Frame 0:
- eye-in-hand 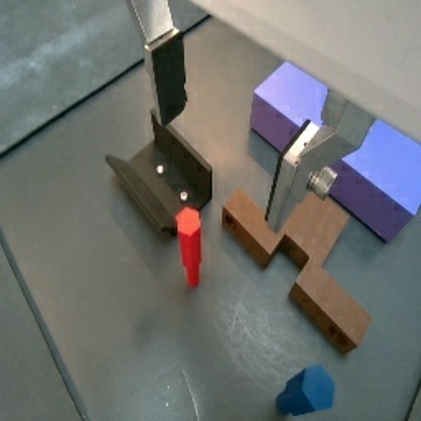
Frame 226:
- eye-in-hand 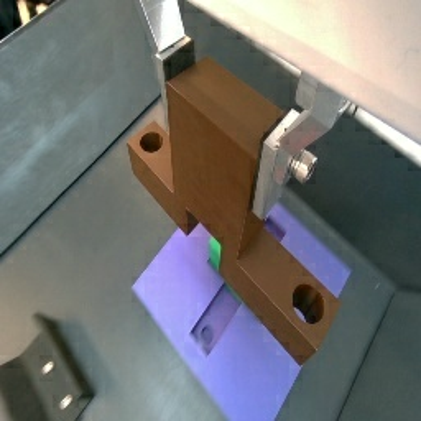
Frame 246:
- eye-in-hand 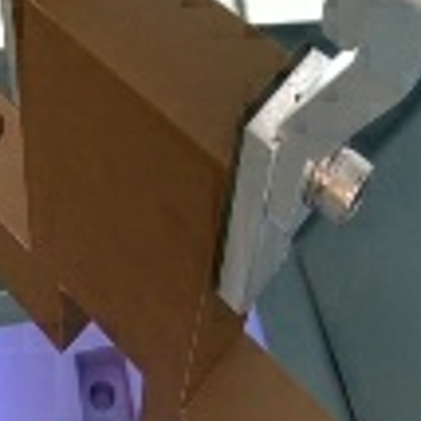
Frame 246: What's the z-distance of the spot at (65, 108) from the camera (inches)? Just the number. 6
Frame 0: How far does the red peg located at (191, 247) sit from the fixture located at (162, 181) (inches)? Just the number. 6
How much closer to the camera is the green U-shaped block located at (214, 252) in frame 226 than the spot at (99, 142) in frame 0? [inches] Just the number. 2
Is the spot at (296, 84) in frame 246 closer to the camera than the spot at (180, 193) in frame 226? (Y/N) Y
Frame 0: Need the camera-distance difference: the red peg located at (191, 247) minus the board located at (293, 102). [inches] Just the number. -5
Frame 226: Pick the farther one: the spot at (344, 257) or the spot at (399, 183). spot at (344, 257)
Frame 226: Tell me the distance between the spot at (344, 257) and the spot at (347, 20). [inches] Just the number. 17
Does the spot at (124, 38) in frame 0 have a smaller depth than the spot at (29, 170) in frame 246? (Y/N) N
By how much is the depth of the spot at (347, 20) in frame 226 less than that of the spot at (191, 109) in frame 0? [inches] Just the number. 15
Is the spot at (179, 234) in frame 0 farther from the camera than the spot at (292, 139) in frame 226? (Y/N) Y
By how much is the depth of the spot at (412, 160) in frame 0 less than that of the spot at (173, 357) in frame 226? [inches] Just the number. 3
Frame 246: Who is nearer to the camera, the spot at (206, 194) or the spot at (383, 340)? spot at (206, 194)
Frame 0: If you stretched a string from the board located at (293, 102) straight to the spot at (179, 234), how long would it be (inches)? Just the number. 9
